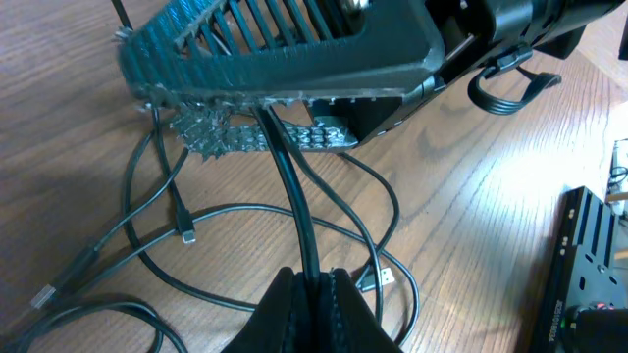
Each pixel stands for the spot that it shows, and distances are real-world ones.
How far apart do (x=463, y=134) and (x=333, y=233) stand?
0.741 ft

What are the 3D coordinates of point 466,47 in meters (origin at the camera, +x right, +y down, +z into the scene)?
(0.043, -0.037, 0.091)

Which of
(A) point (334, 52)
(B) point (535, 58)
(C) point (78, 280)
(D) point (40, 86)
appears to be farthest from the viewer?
(B) point (535, 58)

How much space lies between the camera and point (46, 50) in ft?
0.819

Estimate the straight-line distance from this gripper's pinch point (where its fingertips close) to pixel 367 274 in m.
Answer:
0.184

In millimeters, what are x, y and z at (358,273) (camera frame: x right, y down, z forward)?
(35, 81, 270)

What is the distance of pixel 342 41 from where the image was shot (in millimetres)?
71

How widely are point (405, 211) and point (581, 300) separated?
7.82 inches

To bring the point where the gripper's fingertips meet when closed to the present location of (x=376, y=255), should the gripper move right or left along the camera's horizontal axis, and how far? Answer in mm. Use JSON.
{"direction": "right", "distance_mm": 52}

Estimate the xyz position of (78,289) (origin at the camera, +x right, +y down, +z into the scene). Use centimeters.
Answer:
(-15.0, 7.1, 19.8)

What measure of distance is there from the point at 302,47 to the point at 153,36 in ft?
0.133

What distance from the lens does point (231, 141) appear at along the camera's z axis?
0.142 m

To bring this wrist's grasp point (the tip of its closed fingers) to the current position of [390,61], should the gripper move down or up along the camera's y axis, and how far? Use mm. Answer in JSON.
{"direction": "up", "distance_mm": 59}

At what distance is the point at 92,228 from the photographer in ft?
0.700

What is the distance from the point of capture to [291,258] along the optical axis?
25.5 centimetres

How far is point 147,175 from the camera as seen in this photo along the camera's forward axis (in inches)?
9.45

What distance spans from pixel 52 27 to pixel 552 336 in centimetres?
51.3

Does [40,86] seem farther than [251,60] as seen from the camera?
Yes

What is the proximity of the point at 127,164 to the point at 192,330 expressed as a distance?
13.0 cm

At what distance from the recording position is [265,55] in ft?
0.248

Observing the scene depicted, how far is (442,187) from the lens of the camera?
343 millimetres

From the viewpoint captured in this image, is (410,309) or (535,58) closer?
(410,309)

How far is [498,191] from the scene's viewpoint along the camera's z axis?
372 mm

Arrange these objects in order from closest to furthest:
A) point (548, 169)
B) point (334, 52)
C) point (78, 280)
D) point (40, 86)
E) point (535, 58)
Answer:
point (334, 52)
point (78, 280)
point (40, 86)
point (548, 169)
point (535, 58)

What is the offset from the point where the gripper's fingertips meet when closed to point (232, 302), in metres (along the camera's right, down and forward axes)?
(-0.059, 0.056, 0.131)

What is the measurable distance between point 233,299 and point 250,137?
138 mm

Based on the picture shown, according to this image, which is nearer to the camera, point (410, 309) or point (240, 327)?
point (240, 327)
